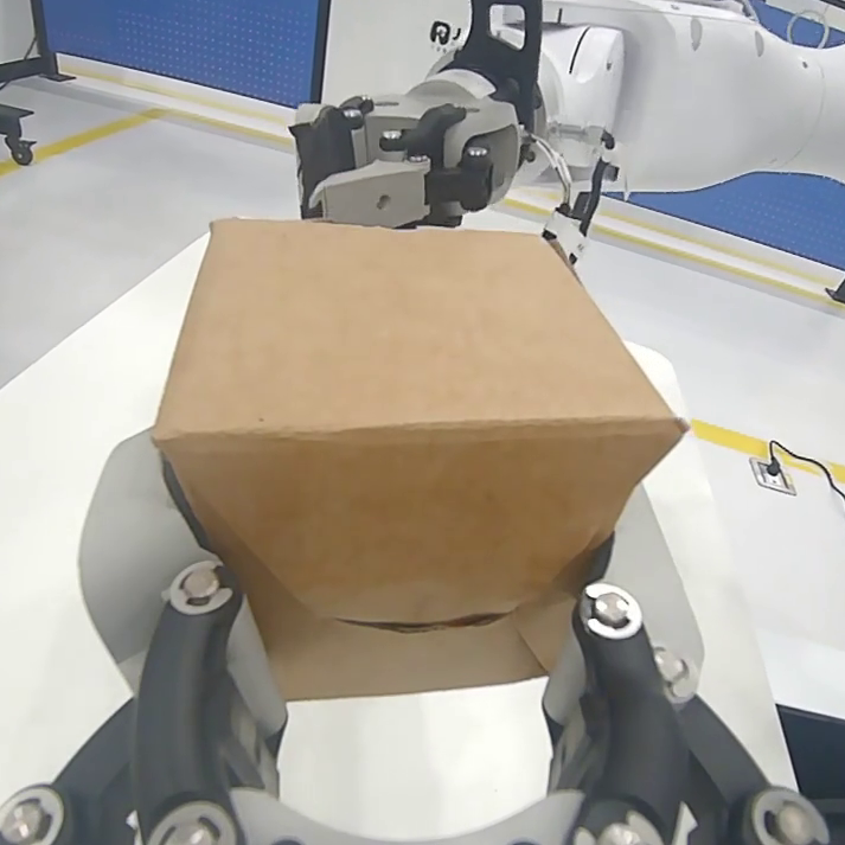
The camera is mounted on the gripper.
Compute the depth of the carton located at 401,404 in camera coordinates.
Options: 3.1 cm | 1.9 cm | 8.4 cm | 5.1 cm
8.4 cm
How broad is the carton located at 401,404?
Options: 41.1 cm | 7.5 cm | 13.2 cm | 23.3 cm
7.5 cm
